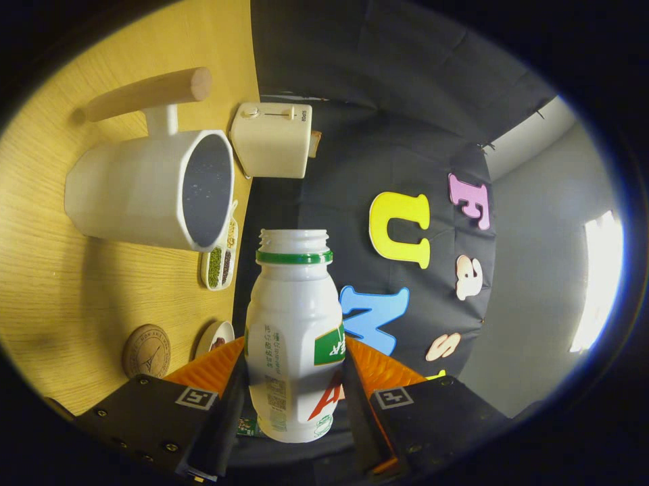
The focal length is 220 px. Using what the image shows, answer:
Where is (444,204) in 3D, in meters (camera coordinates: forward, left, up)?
(0.830, -0.512, 0.190)

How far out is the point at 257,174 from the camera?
0.48 meters

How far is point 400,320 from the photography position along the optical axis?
76.6 centimetres

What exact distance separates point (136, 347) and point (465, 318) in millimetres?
1138

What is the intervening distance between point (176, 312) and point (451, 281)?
94.3 cm

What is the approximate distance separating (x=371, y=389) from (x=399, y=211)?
781 mm

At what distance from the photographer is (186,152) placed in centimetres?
6.5

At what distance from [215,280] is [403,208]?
69.9 cm

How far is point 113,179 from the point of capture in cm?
6.0

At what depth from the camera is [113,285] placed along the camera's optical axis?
0.358 ft

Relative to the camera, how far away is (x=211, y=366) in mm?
87

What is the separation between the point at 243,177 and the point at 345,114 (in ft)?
1.87

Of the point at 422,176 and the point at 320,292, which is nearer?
the point at 320,292

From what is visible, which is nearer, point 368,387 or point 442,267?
point 368,387

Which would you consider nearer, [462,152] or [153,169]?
[153,169]

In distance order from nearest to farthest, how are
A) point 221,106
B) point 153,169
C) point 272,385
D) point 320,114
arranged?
point 153,169 → point 272,385 → point 221,106 → point 320,114

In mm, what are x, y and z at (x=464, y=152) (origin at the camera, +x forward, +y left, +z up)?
(851, -713, 512)

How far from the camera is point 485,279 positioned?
862mm

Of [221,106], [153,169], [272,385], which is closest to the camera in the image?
[153,169]

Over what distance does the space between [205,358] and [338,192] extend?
0.72 meters

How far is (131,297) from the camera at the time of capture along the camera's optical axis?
0.432ft

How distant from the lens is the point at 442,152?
0.84 metres

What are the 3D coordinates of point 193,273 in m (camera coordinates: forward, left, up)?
(0.275, 0.187, -0.049)
